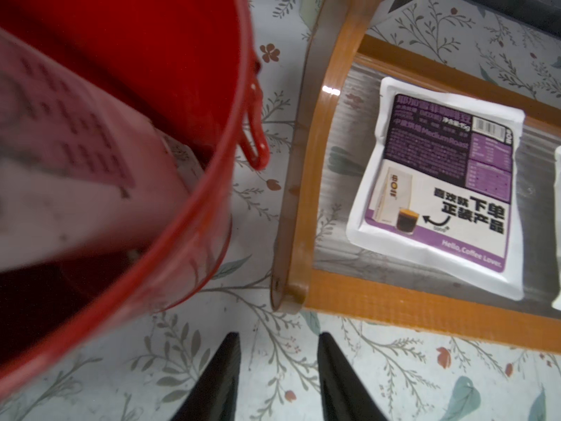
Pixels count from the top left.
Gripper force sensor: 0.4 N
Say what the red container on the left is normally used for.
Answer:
Holding or carrying things
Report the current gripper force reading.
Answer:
The gripper force reading is 0.4 N.
Does the purple bag located at (443, 181) have a width larger than 210 mm?
Answer:
no
How far does the camera sit from the purple bag located at (443, 181)? No need to be exact.
Answer:
142 mm
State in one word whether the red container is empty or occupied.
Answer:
Occupied
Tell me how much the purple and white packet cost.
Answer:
Can't tell from the photo
